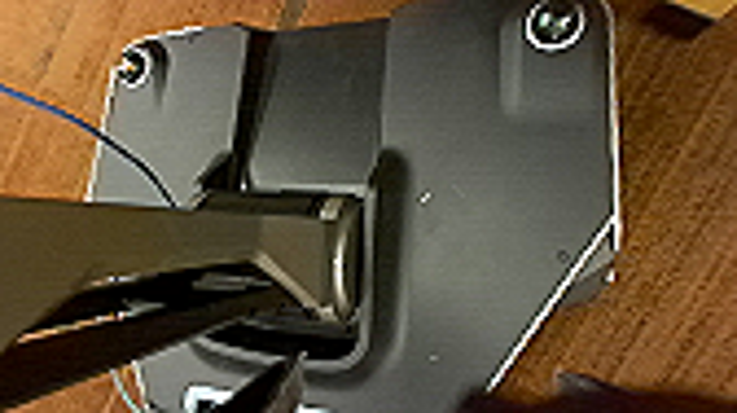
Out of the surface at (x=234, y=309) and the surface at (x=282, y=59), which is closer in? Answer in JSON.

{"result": "surface at (x=234, y=309)"}

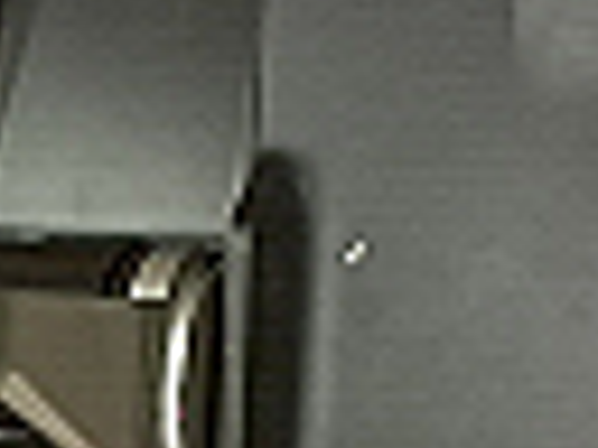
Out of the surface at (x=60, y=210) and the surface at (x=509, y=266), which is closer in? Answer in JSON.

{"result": "surface at (x=509, y=266)"}

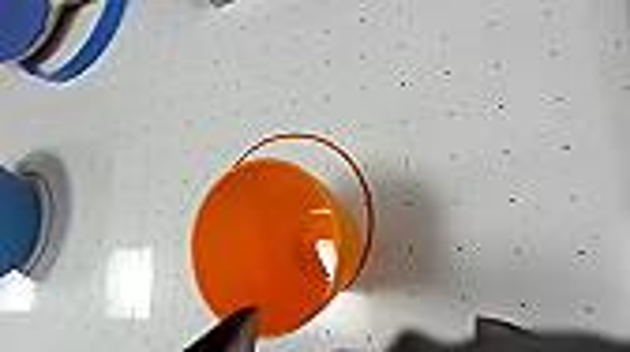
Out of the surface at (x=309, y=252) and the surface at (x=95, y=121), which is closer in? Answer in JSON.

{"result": "surface at (x=309, y=252)"}

